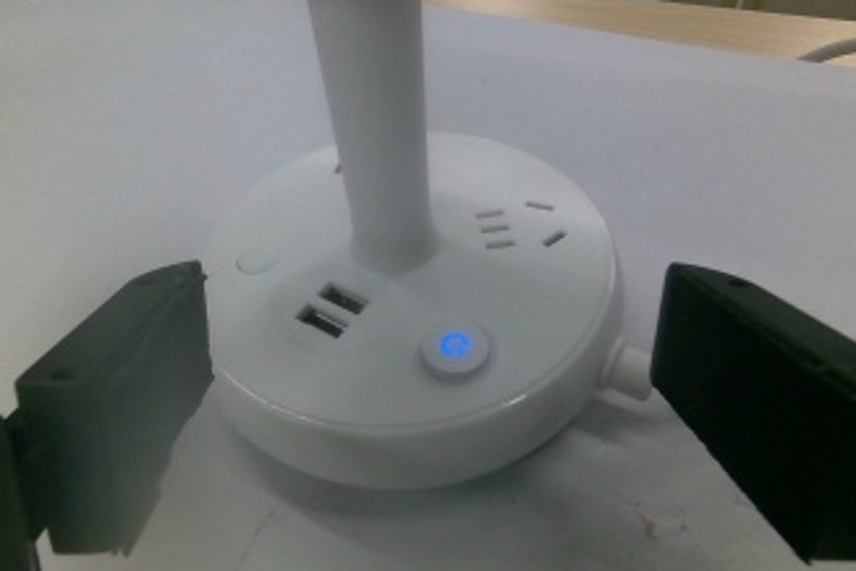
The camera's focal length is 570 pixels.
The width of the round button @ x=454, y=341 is 14 mm.
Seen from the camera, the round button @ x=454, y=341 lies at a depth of 126 mm.
